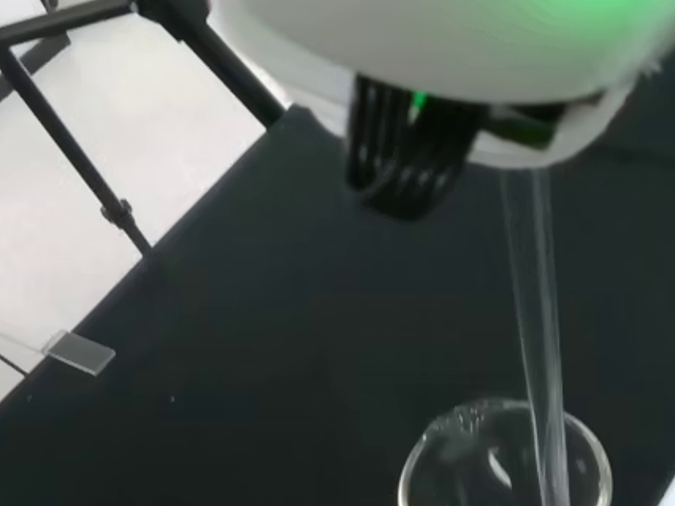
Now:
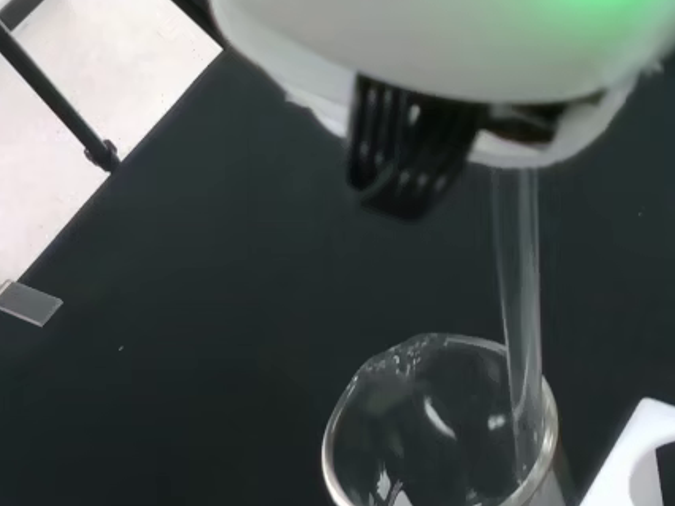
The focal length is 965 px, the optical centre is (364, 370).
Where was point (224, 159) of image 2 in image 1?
[269, 228]
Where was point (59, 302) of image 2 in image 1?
[112, 353]
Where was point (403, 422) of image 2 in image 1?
[466, 472]
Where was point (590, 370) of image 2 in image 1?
[616, 437]
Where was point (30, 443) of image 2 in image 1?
[86, 483]
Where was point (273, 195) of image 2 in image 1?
[316, 264]
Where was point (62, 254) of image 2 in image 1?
[114, 309]
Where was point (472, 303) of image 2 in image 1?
[506, 372]
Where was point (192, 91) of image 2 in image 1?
[238, 164]
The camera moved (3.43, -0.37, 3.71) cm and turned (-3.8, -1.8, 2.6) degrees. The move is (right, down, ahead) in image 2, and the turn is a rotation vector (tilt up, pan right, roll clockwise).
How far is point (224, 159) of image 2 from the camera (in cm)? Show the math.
Same point in image 1: (269, 228)
Lens distortion: small
With the camera's turn undone = (269, 228) rotated by (3.8, 1.8, -2.6) degrees = (291, 166)
Disparity in x = 291 - 224 = 67 px
Pixels from centre = 291 - 364 = -73 px
Depth = (focal length * move right - pixels from centre * move ahead) / disparity = (965 * 3.43 - (-73) * 3.71) / 67 = (3309.95 - (-270.83)) / 67 = 3580.78 / 67 = 53.4 cm
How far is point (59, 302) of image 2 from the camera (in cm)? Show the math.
Same point in image 1: (112, 353)
Lens distortion: small
With the camera's turn undone = (112, 353) rotated by (3.8, 1.8, -2.6) degrees = (141, 300)
Disparity in x = 141 - 59 = 82 px
Pixels from centre = 141 - 364 = -223 px
Depth = (focal length * move right - pixels from centre * move ahead) / disparity = (965 * 3.43 - (-223) * 3.71) / 82 = (3309.95 - (-827.33)) / 82 = 4137.28 / 82 = 50.5 cm
